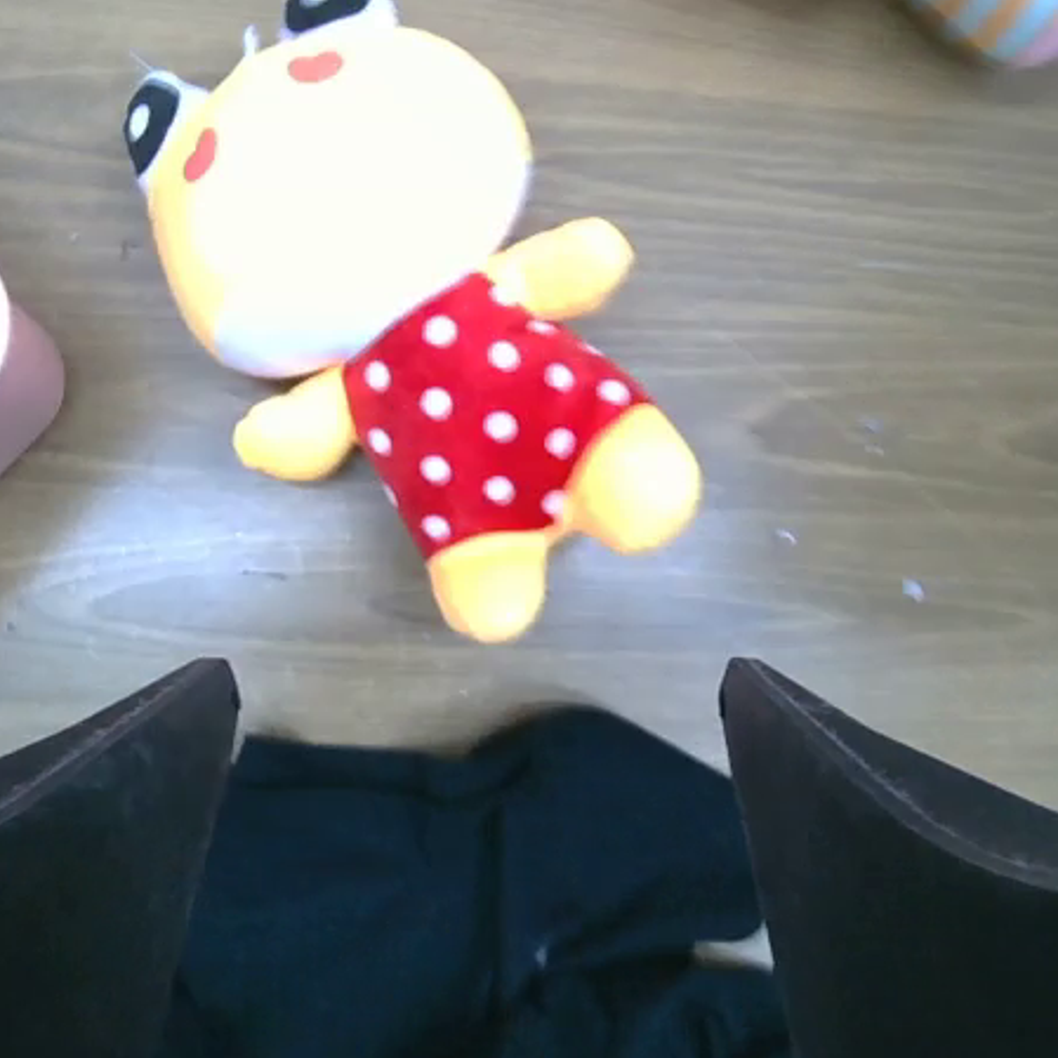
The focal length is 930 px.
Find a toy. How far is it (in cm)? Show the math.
Position in the image: (335, 196)
Edges: (245, 49), (554, 542)
Span in pixels = √((554 - 245)² + (542 - 49)²) = 582 px
True span ≈ 16.8 cm
Depth = focal length · true span / span in pixels = 930 · 16.8 / 582 = 26.8 cm
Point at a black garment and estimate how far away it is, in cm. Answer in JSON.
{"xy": [430, 939], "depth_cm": 32.5}
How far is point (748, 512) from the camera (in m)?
0.353
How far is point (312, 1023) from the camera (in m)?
0.316
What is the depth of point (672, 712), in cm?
34.9
